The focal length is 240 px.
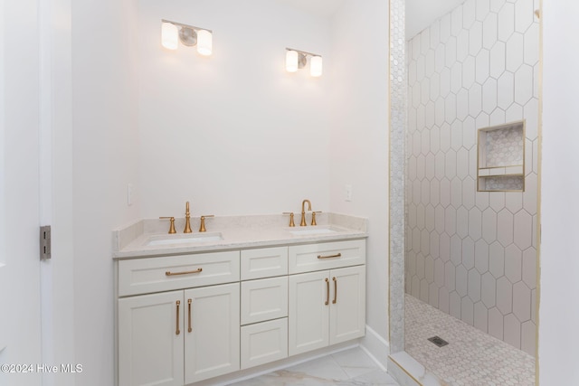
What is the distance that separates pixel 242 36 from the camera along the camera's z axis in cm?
194

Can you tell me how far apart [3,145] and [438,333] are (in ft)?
8.54

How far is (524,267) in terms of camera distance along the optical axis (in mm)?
1643

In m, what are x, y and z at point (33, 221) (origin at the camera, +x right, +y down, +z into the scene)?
(-0.71, 0.08, 0.66)

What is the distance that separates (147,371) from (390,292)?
4.82 ft

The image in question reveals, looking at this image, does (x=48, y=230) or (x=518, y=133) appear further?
(x=518, y=133)

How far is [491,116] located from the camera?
1.83 metres

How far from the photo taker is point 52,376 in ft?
2.27

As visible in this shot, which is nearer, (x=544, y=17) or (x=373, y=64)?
(x=544, y=17)

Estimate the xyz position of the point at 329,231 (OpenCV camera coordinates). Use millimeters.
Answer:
(341, 330, 2010)

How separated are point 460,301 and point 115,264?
2.58m

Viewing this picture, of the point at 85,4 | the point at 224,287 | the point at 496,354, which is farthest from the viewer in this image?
the point at 496,354

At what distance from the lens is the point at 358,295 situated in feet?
5.65

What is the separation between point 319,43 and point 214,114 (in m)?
1.20

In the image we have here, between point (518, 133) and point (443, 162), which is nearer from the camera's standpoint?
point (518, 133)

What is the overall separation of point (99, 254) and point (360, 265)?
1.54m

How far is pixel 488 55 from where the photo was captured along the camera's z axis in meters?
1.84

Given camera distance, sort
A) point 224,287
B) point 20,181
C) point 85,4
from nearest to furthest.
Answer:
point 20,181, point 85,4, point 224,287

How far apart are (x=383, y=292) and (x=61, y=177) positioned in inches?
69.8

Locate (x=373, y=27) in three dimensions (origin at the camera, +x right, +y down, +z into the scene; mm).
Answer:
(594, -1176, 1686)

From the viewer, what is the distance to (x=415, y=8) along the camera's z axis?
2.07 m

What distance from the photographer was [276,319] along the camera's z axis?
1.49 meters

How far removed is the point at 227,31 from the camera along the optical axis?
1.89 m
